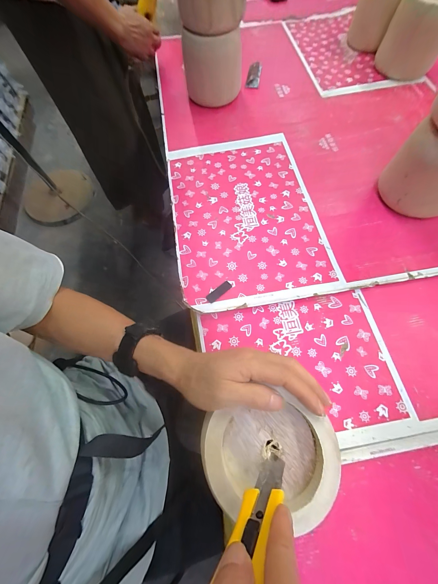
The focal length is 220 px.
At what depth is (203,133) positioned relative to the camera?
0.64m

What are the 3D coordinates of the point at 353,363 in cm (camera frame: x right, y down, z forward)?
(20.6, 11.0, 34.4)

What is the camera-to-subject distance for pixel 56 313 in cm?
27.8

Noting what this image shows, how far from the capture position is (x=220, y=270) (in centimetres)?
40.9

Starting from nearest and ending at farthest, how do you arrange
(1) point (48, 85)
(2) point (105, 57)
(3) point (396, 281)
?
(3) point (396, 281), (2) point (105, 57), (1) point (48, 85)

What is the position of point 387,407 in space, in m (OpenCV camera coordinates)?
(0.240, 0.165, 0.320)

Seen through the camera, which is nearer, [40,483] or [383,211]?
[40,483]

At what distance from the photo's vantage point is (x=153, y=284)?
1.21 metres

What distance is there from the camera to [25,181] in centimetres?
144.6

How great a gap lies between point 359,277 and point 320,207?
0.540 ft

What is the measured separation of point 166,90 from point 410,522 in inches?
38.80

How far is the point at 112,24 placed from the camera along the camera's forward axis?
504mm

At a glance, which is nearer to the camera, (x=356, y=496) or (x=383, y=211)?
(x=356, y=496)

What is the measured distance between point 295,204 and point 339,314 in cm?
23.6

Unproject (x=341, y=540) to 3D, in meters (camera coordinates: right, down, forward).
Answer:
(0.150, 0.304, 0.274)

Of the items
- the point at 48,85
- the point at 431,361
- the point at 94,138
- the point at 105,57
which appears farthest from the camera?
the point at 94,138

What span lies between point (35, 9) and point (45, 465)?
839 mm

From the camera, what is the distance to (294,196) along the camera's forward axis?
46.6cm

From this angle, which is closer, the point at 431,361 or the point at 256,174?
the point at 431,361

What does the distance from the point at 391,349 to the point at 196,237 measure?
38.3 cm

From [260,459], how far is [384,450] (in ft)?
0.70

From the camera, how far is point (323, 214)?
45.0 cm

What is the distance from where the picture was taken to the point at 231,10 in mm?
454
